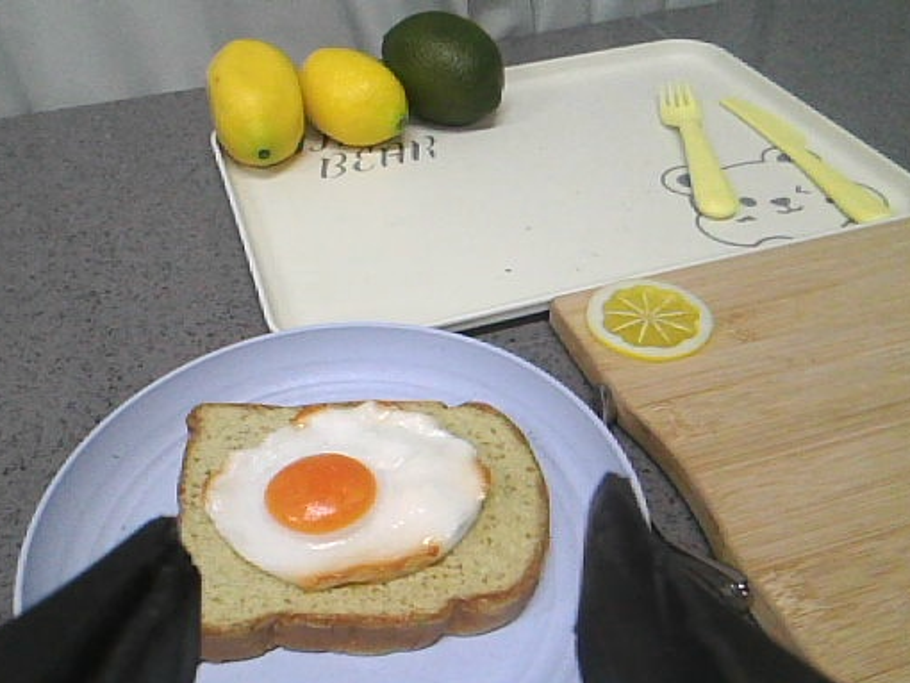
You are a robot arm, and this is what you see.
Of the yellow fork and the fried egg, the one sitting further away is the yellow fork.
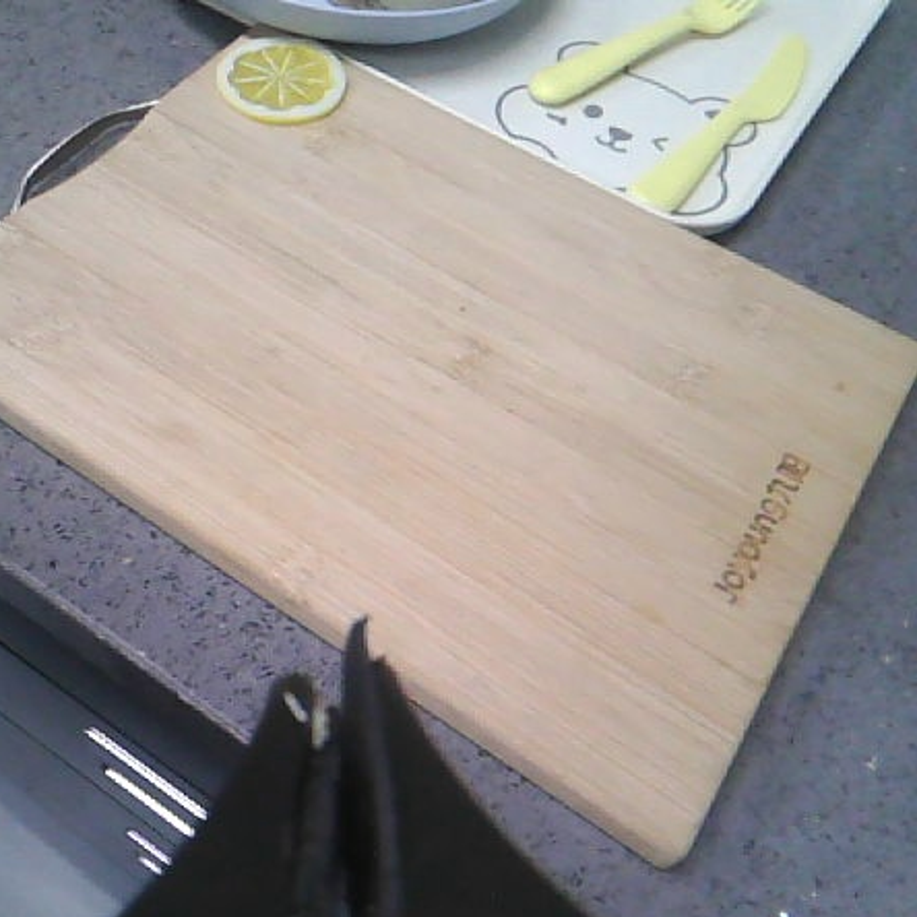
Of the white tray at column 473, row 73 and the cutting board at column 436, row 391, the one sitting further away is the white tray.
